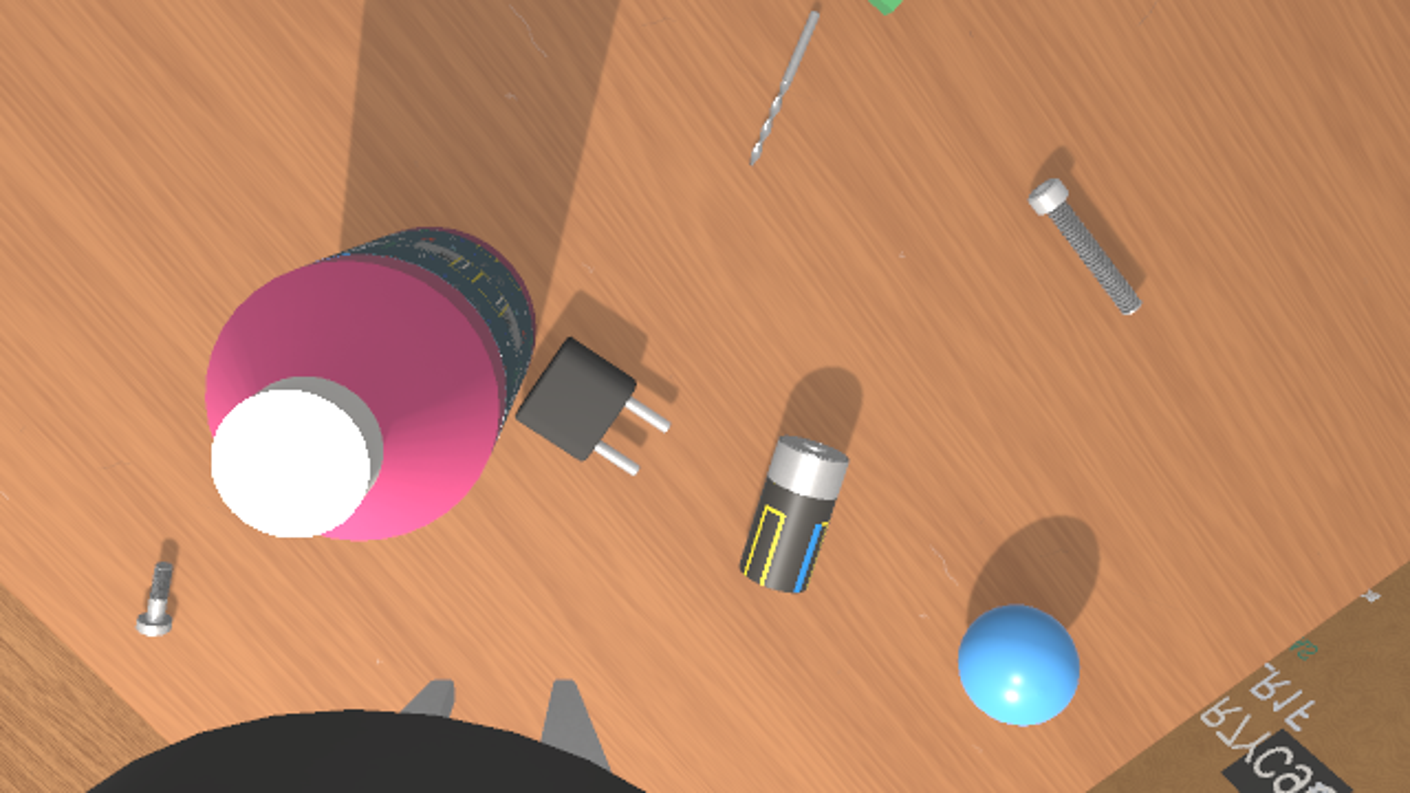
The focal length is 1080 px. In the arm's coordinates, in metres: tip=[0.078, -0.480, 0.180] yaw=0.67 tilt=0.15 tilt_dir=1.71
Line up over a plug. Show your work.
Plug: pixel (582, 404)
Where the gripper would land: (569, 390)
Error right in the image ≈ 0.004 m
Error up in the image ≈ -0.005 m
Image right, in the arm's axes = (cos(yaw), sin(yaw)) = (cos(0.67), sin(0.67)) = (0.784, 0.621)
Image up, in the arm's axes = (-sin(yaw), cos(yaw)) = (-0.621, 0.784)
Move = error right · image right + error up · image up = 0.004 · (0.784, 0.621) + (-0.005) · (-0.621, 0.784) = (0.006, -0.001) m
Goal = tip + move = (0.078, -0.480) + (0.006, -0.001) = (0.084, -0.481) m
Distance to move = √(0.006² + (-0.001)²) = 0.006 m
Lined up to begin with (within 0.02 m)? 0.006 < 0.02, so yes
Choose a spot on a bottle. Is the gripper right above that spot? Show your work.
Bottle: pixel (369, 386)
Where the gripper would land: (569, 390)
Error right in the image ≈ -0.036 m
Error up in the image ≈ 0.031 m
Image right, in the arm's axes = (cos(yaw), sin(yaw)) = (cos(0.67), sin(0.67)) = (0.784, 0.621)
Image up, in the arm's axes = (-sin(yaw), cos(yaw)) = (-0.621, 0.784)
Move = error right · image right + error up · image up = -0.036 · (0.784, 0.621) + 0.031 · (-0.621, 0.784) = (-0.047, 0.002) m
Goal = tip + move = (0.078, -0.480) + (-0.047, 0.002) = (0.031, -0.478) m
Distance to move = √((-0.047)² + 0.002²) = 0.047 m
Lined up (within 0.02 m)? 0.047 ≥ 0.02, so no
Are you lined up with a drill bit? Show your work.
Drill bit: pixel (785, 82)
Where the gripper would land: (569, 390)
Error right in the image ≈ 0.074 m
Error up in the image ≈ 0.100 m
Image right, in the arm's axes = (cos(yaw), sin(yaw)) = (cos(0.67), sin(0.67)) = (0.784, 0.621)
Image up, in the arm's axes = (-sin(yaw), cos(yaw)) = (-0.621, 0.784)
Move = error right · image right + error up · image up = 0.074 · (0.784, 0.621) + 0.100 · (-0.621, 0.784) = (-0.004, 0.124) m
Goal = tip + move = (0.078, -0.480) + (-0.004, 0.124) = (0.074, -0.356) m
Distance to move = √((-0.004)² + 0.124²) = 0.124 m
Lined up (within 0.02 m)? 0.124 ≥ 0.02, so no
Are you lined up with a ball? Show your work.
Ball: pixel (1018, 664)
Where the gripper would land: (569, 390)
Error right in the image ≈ 0.153 m
Error up in the image ≈ -0.095 m
Image right, in the arm's axes = (cos(yaw), sin(yaw)) = (cos(0.67), sin(0.67)) = (0.784, 0.621)
Image up, in the arm's axes = (-sin(yaw), cos(yaw)) = (-0.621, 0.784)
Move = error right · image right + error up · image up = 0.153 · (0.784, 0.621) + (-0.095) · (-0.621, 0.784) = (0.179, 0.021) m
Goal = tip + move = (0.078, -0.480) + (0.179, 0.021) = (0.257, -0.459) m
Distance to move = √(0.179² + 0.021²) = 0.180 m
Lined up (within 0.02 m)? 0.180 ≥ 0.02, so no
